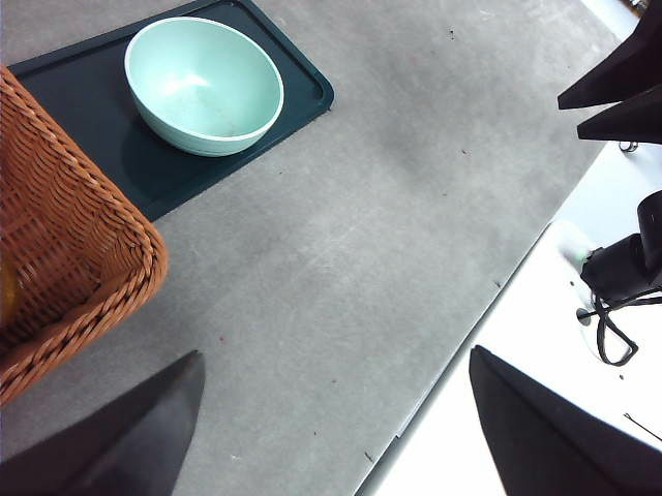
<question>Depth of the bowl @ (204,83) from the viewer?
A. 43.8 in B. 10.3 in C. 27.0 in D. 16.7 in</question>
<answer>D. 16.7 in</answer>
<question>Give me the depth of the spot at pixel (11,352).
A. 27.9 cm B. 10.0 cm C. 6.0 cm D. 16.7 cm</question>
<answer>A. 27.9 cm</answer>
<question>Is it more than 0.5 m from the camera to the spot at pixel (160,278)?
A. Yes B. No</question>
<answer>B. No</answer>
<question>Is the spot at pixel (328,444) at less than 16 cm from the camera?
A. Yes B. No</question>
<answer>B. No</answer>
